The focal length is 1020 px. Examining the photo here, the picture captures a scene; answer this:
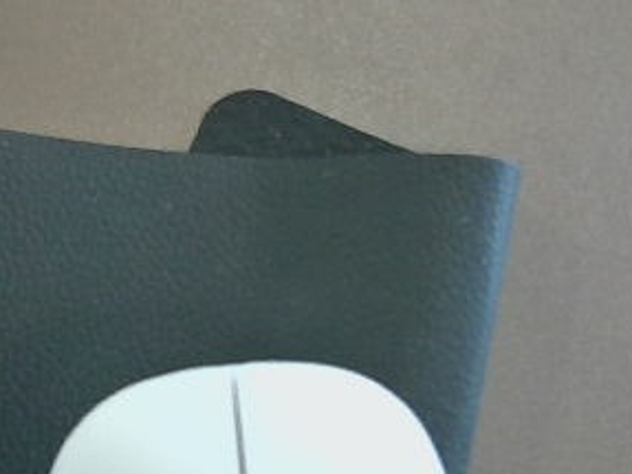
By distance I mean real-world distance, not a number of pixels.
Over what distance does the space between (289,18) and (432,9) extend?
2.9 centimetres

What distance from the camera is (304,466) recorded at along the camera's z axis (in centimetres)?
12.9

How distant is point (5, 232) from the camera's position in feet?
0.566

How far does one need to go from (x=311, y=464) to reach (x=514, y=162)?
0.094m

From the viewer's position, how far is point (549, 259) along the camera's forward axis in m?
0.200

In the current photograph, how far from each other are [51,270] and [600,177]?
4.22 inches

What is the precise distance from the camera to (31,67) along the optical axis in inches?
7.47

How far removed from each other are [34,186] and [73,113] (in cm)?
2.0

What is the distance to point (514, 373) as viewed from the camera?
0.192m

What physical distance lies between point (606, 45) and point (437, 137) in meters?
0.042

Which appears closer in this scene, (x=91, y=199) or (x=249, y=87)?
(x=91, y=199)

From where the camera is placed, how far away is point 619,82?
21.4 centimetres

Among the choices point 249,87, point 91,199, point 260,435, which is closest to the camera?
point 260,435

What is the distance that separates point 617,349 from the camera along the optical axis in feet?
0.647

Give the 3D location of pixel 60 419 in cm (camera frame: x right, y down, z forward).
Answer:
(-4.2, 3.0, 16.5)

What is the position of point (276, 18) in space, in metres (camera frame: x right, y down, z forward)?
(-0.008, -0.042, 0.203)

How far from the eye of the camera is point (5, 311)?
0.168 meters

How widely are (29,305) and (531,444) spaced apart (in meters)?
0.093

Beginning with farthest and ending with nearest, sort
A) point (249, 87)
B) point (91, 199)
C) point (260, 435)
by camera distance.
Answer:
point (249, 87)
point (91, 199)
point (260, 435)

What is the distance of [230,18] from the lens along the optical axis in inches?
7.93

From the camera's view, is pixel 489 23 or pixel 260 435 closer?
pixel 260 435

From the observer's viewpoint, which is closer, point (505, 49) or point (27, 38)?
point (27, 38)

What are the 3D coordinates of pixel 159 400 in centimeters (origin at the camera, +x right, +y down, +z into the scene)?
(-2.0, 2.1, 13.1)
